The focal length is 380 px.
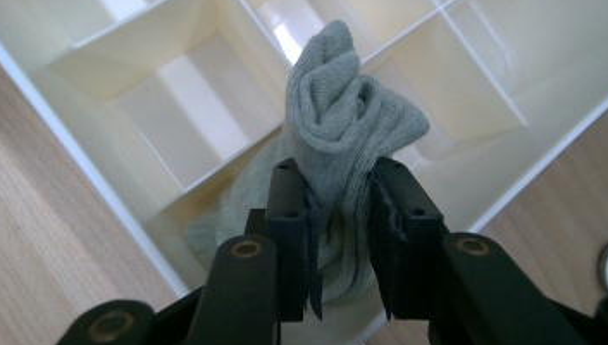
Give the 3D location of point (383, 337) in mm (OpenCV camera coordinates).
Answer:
(37, 76, 176)

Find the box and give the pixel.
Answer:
[576, 126]

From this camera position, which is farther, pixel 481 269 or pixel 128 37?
pixel 128 37

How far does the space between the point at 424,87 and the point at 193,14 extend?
0.110 metres

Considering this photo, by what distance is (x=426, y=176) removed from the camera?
0.577 feet

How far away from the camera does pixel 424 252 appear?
2.85 inches

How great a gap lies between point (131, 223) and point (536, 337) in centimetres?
8.1

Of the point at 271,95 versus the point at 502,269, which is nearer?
the point at 502,269

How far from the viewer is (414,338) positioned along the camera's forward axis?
0.179m

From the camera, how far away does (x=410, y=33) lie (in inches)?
5.84

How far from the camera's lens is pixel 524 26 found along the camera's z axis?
0.600 feet

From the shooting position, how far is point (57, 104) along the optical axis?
0.096m

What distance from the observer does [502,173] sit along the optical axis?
12.3cm

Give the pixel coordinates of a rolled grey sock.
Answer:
(345, 116)

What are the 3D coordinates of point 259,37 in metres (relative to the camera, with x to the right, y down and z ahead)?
(-0.016, -0.050, 0.135)

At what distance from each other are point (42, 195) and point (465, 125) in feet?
0.620

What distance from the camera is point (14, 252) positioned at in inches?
6.01

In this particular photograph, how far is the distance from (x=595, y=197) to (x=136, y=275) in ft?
0.773

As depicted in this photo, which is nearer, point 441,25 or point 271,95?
point 441,25
